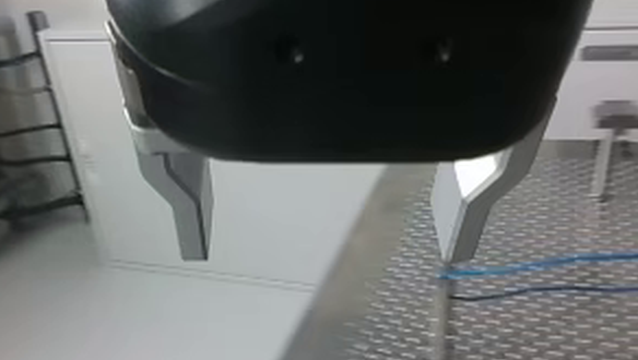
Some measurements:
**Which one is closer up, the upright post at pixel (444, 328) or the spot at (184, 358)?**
the upright post at pixel (444, 328)

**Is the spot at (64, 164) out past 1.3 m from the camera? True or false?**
true

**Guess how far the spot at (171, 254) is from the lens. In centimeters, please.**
183 cm

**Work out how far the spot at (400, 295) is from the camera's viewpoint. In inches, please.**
25 in

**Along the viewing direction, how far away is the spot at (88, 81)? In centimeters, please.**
166 cm

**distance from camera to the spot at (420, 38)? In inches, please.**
4 in

